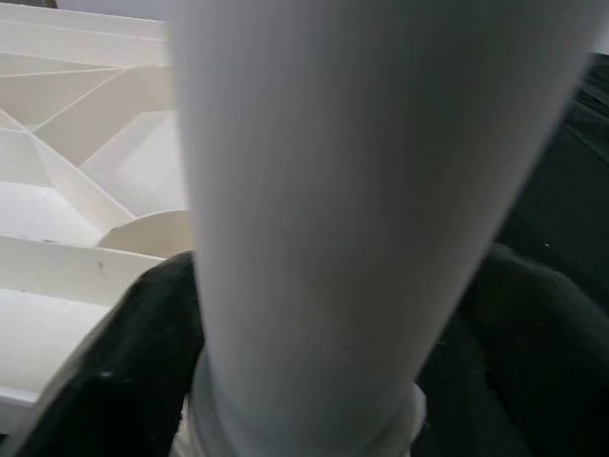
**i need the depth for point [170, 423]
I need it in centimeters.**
6.1 cm or so.

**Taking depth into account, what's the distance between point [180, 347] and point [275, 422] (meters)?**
0.020 m or so.

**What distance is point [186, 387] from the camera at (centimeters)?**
Somewhere near 6.6 cm.

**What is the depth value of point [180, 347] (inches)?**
2.5 in from the camera.

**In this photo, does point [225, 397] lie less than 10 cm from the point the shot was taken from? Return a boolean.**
true

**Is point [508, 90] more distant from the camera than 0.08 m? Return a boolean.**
false

